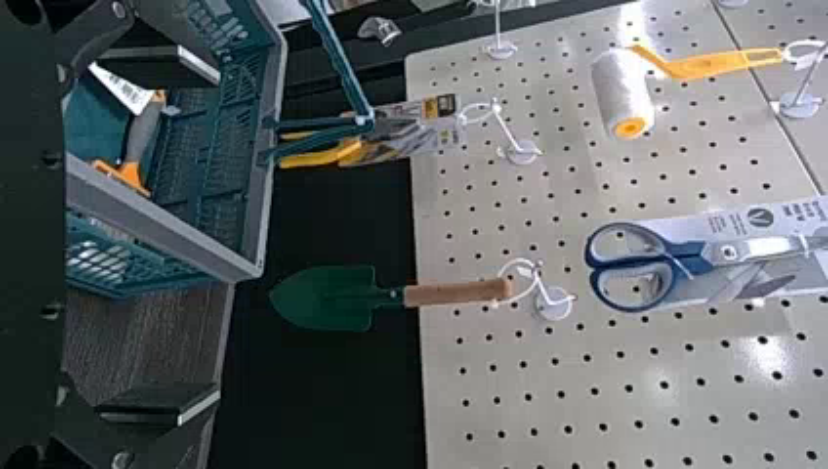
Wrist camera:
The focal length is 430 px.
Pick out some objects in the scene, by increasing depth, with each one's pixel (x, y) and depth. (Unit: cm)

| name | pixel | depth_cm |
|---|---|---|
| blue handled scissors | [662, 264] | 31.8 |
| white metal pegboard | [737, 383] | 35.3 |
| yellow paint roller | [625, 108] | 37.4 |
| white pegboard hook | [551, 301] | 41.0 |
| white pegboard hook | [801, 104] | 43.9 |
| teal plastic basket | [202, 159] | 44.6 |
| yellow handled pliers | [346, 151] | 44.7 |
| white pegboard hook | [526, 151] | 49.0 |
| white pegboard hook | [500, 49] | 57.3 |

